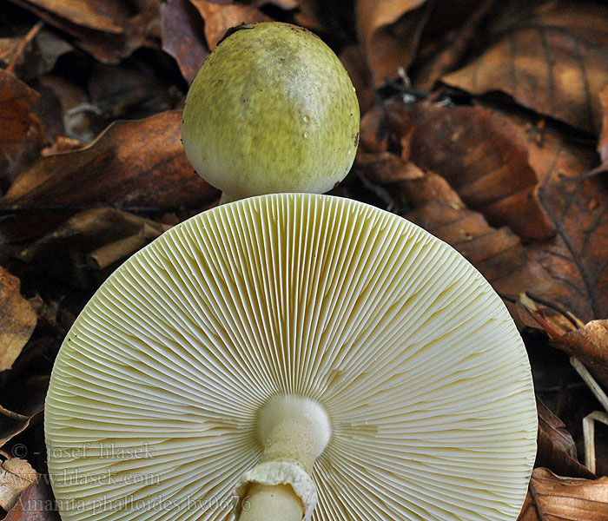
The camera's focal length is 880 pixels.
Identify whichever of the dried brown leaf near [90, 242] and the whole mushroom with cap near [270, 114] lies farther from the camera.
Answer:
the dried brown leaf
The curled dry leaf near [472, 161] is how far from the camera? Measure in cm.
Answer:
23.1 cm
To pick up the whole mushroom with cap near [270, 114], how wide is it across? Measure in cm.
Answer:
3.6 cm
